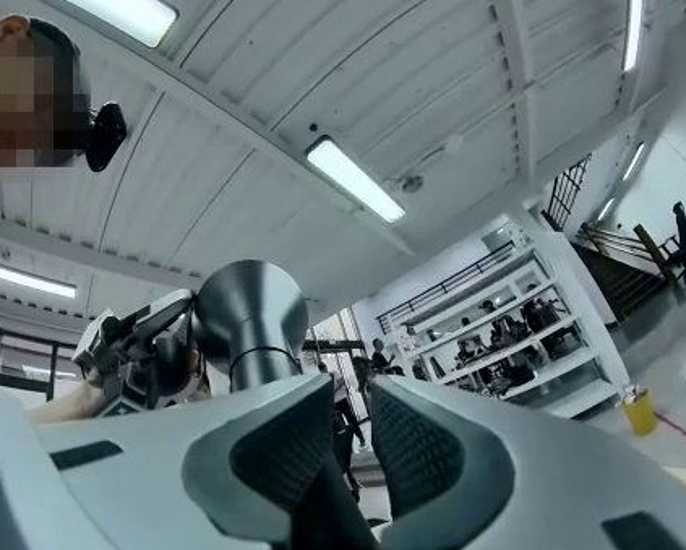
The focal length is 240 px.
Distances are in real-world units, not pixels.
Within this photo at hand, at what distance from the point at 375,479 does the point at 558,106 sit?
5074mm

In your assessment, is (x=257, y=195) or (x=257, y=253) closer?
(x=257, y=195)

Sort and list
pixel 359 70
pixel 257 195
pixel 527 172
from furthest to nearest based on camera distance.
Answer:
1. pixel 527 172
2. pixel 257 195
3. pixel 359 70

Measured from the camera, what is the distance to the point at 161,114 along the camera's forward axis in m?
1.186

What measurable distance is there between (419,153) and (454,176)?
0.700m

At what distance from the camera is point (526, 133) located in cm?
199.1

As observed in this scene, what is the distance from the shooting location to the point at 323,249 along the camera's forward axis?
3.041 metres

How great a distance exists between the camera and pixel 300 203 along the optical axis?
2.287 meters

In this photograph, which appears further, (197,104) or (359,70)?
(359,70)

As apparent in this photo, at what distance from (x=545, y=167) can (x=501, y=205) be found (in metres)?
0.835

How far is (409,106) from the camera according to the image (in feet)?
5.458

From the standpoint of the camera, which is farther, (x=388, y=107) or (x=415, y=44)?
(x=388, y=107)

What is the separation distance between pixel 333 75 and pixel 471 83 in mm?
1202

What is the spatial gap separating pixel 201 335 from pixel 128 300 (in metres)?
3.758

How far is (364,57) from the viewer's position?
1264 mm

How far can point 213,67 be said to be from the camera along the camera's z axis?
1076 mm

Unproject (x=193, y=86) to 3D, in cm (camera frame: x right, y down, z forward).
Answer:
(-83.5, -101.8, 101.3)

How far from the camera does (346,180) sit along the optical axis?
170.9cm

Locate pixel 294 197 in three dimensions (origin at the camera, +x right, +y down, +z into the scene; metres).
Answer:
(-0.458, -0.720, 2.191)

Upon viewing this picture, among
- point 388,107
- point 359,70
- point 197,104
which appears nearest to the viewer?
point 197,104

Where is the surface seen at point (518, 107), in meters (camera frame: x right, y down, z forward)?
(1.734, -1.626, 1.785)

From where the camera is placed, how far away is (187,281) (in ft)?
8.588

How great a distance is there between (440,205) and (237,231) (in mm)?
2435
